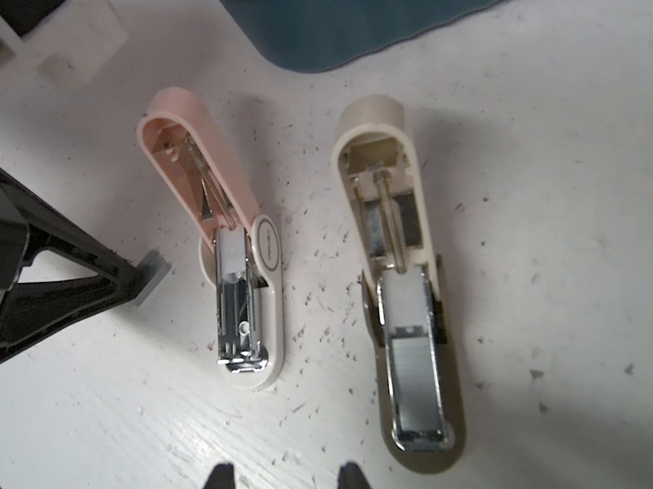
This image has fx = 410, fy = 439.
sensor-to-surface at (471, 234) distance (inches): 6.3
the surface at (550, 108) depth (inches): 6.5
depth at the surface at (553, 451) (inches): 5.3
